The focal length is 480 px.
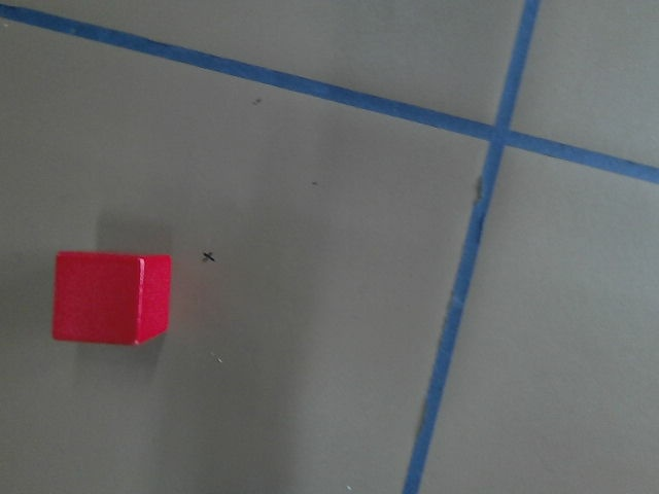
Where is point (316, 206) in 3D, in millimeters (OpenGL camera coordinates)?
(-9, 26, -314)

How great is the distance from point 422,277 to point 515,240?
6.6 centimetres

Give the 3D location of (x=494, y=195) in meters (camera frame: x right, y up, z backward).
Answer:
(0.108, 0.033, -0.313)

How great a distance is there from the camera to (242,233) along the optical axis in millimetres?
315

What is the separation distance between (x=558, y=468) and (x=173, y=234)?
0.299 meters

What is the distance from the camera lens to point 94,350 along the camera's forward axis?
0.316 meters

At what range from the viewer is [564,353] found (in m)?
0.314

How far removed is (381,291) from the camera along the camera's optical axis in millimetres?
314

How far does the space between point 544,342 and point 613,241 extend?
8.1cm

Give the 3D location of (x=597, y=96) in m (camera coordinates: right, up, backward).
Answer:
(0.176, 0.098, -0.312)

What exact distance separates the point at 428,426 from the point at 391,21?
0.880 feet

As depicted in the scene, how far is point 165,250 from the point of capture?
0.315 meters

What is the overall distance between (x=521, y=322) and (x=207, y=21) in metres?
0.286

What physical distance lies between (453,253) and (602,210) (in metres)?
0.102

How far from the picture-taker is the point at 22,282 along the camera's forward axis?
1.037ft

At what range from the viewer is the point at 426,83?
1.026ft

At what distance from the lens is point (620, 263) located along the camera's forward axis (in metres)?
0.313

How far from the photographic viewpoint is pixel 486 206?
31.3cm
